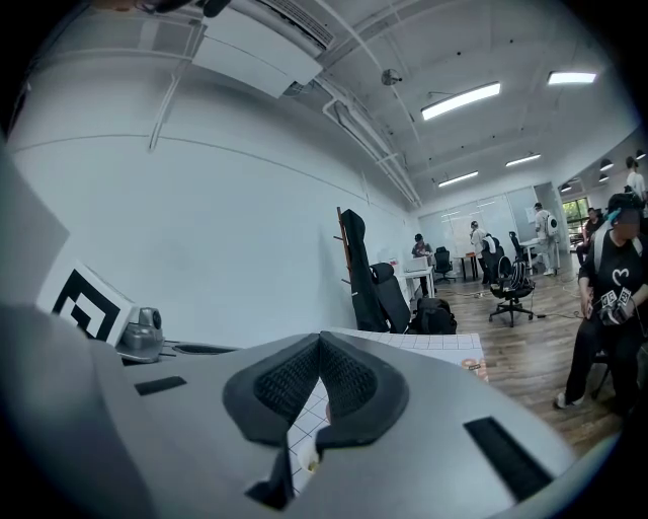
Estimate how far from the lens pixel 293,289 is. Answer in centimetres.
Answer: 106.1 centimetres from the camera.
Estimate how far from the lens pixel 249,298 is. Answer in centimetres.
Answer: 82.6 centimetres from the camera.
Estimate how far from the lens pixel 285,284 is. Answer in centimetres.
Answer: 102.1 centimetres from the camera.
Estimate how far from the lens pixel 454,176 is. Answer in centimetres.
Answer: 349.1 centimetres from the camera.
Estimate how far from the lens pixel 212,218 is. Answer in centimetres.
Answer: 74.7 centimetres from the camera.
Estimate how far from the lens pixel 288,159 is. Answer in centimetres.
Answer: 126.9 centimetres from the camera.
